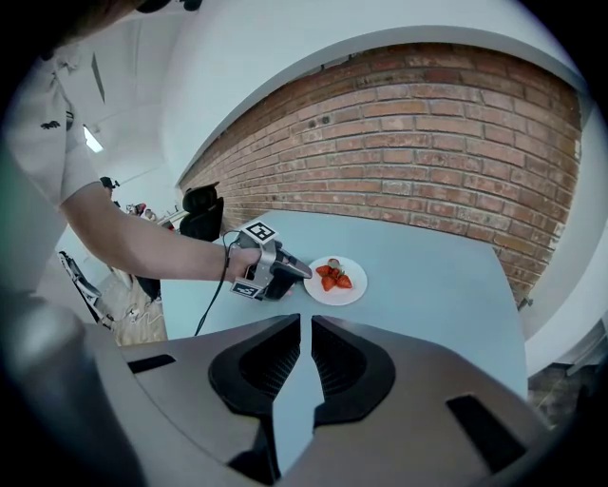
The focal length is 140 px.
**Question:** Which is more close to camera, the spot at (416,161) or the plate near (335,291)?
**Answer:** The nearer one is the plate near (335,291).

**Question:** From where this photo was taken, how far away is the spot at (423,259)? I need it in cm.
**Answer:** I'd estimate 34.1 cm.

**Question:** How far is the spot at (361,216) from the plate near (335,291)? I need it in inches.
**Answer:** Estimated: 16.9 in.

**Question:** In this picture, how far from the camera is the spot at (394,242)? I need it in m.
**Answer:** About 0.433 m from the camera.

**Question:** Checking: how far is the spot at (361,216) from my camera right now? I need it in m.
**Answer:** 0.624 m.

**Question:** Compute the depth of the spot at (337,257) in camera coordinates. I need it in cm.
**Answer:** Its depth is about 41.5 cm.

